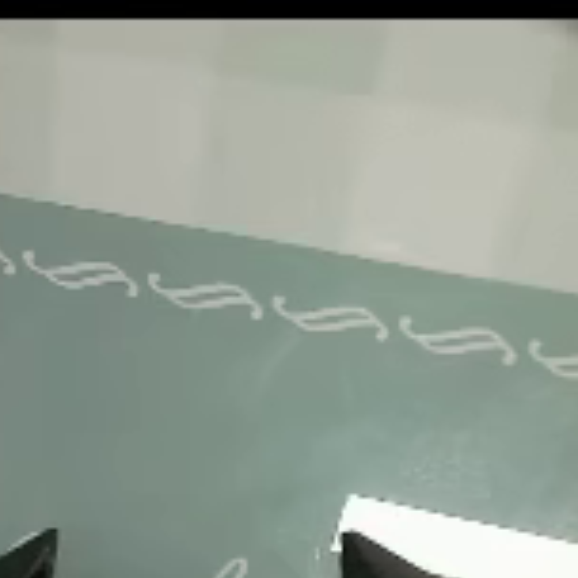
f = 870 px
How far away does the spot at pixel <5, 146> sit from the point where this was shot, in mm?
approx. 234 millimetres
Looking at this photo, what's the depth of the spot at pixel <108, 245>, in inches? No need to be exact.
approx. 10 inches
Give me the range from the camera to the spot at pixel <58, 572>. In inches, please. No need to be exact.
approx. 11 inches
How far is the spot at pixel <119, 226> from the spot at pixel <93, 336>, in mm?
approx. 36 millimetres
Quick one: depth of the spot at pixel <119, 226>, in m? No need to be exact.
approx. 0.24 metres
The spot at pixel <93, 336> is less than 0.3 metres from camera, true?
yep
